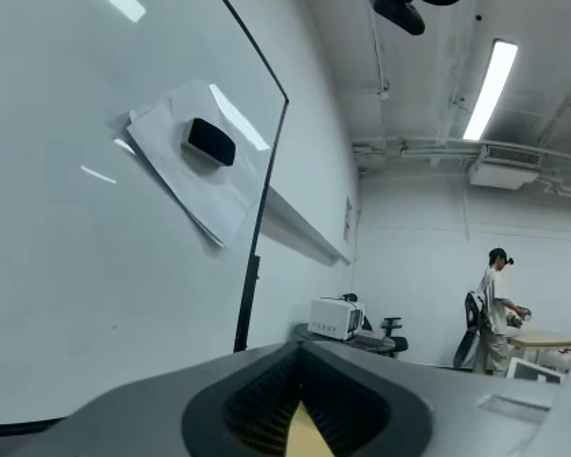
How much distance lies between the spot at pixel column 469, row 209 and the spot at pixel column 338, row 165, point to point, in metres? Just the number. -> 2.40
When you look at this picture and think about how far things are from the camera, which would you say is nearer, the spot at pixel column 205, row 341 or the spot at pixel column 356, row 257? -> spot at pixel column 205, row 341
What's the range from the camera to the spot at pixel column 131, row 362, in metres? Just the number. -> 0.26
Distance from the spot at pixel column 410, row 255 to the spot at pixel column 205, row 341, in metres? Just the number. -> 3.10
